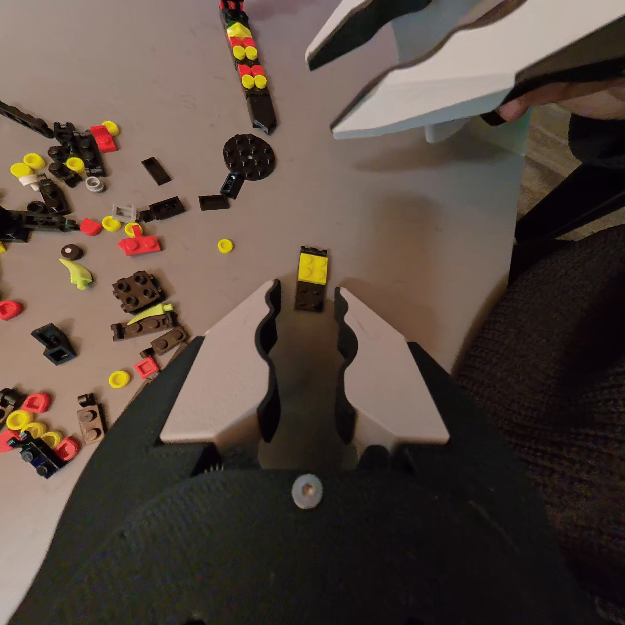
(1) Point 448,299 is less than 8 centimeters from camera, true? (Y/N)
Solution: N
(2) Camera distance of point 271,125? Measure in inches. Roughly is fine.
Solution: I'd estimate 7 inches.
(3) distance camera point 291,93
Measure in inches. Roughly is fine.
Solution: 7 inches or so.
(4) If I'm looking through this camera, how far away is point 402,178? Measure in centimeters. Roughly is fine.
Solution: The camera is 19 centimeters from point 402,178.
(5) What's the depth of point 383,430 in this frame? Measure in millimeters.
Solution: Maybe 65 millimeters.
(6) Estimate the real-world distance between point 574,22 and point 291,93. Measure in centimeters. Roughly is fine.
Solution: 16 centimeters
